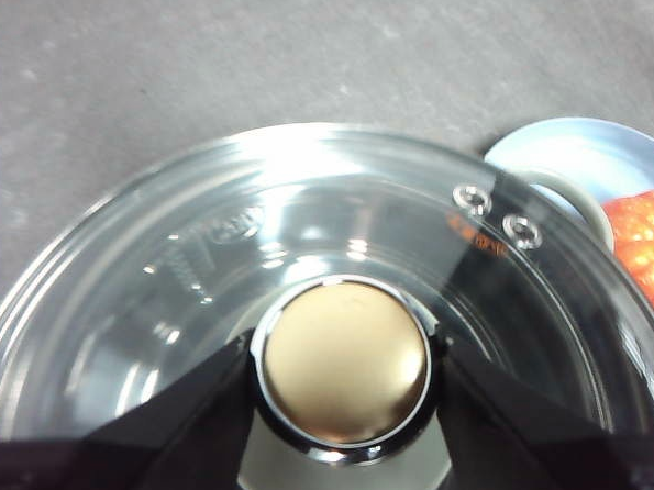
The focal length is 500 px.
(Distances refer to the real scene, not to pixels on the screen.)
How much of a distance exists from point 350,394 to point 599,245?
15.2cm

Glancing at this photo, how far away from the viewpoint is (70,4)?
1.435 feet

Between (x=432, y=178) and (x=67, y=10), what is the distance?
0.39 m

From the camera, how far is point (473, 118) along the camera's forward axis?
0.41 meters

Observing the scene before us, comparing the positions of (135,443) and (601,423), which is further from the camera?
(601,423)

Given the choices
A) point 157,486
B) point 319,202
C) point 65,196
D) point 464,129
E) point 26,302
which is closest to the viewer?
point 157,486

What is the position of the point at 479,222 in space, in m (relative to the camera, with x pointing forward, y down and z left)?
(0.215, -0.010, -0.066)

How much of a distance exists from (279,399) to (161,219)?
130 mm

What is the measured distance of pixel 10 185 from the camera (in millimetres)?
366

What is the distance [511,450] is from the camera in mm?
80

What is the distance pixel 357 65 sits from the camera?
42.5 centimetres

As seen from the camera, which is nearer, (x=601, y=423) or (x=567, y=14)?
(x=601, y=423)

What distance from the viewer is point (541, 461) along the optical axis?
0.232ft

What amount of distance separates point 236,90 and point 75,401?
0.28m

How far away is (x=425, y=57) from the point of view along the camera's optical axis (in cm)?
43.2

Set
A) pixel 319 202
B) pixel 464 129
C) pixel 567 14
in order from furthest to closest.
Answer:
1. pixel 567 14
2. pixel 464 129
3. pixel 319 202

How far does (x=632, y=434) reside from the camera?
7.19 inches

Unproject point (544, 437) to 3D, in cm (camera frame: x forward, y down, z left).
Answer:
(7.6, 3.0, -3.3)

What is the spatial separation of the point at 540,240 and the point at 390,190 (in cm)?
6.7

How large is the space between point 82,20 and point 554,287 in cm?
43.0

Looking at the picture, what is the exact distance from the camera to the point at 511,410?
8.6cm

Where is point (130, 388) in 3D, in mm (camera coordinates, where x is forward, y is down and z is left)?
(219, 62, 84)

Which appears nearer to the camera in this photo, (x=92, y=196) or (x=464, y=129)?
(x=92, y=196)
